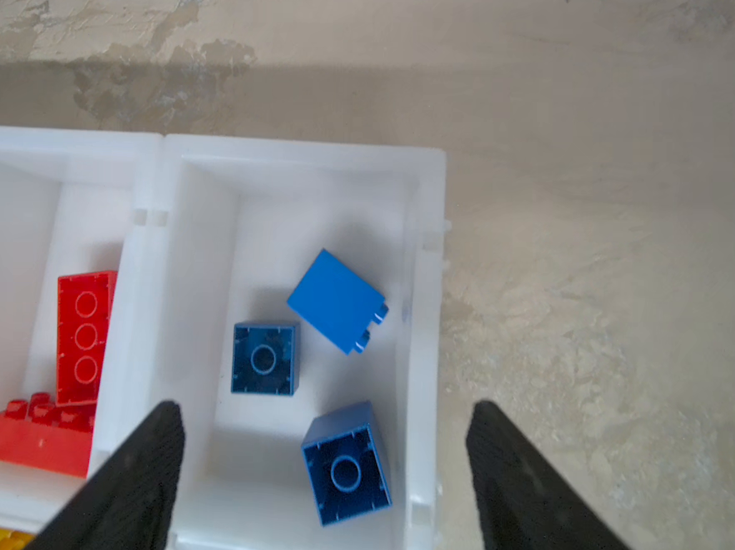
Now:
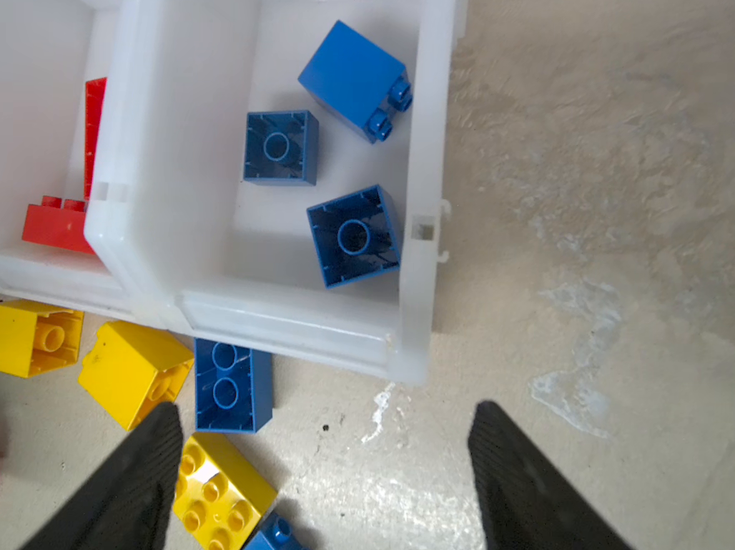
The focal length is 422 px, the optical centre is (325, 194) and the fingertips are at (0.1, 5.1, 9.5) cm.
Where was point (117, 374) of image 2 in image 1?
out of view
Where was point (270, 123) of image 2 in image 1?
[257, 335]
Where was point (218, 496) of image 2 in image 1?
out of view
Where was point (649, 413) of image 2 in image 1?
out of view
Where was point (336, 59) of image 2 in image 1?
[323, 288]
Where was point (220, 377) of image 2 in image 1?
out of view
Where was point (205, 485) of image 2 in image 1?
out of view
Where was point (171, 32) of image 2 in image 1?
[169, 280]
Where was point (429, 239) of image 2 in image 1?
[427, 523]
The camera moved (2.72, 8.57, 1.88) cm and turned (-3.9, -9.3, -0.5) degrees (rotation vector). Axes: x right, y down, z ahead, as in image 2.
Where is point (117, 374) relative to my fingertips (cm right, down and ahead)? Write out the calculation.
In image 1: out of view, so can't triangulate
Estimated depth ~ 20.7 cm
Right of the camera ~ -10.3 cm
Down from the camera ~ 8.3 cm
Offset = (right, down, depth) - fingertips = (-10.3, 8.3, 20.7) - (0.1, 5.1, 9.5) = (-10.4, 3.2, 11.2) cm
If I closed now, would that point be between the fingertips? no
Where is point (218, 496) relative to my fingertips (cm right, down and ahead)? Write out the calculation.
In image 1: out of view, so can't triangulate
Estimated depth ~ 19.5 cm
Right of the camera ~ -4.9 cm
Down from the camera ~ 13.1 cm
Offset = (right, down, depth) - fingertips = (-4.9, 13.1, 19.5) - (0.1, 5.1, 9.5) = (-5.0, 8.0, 10.0) cm
If I closed now, would that point be between the fingertips? no
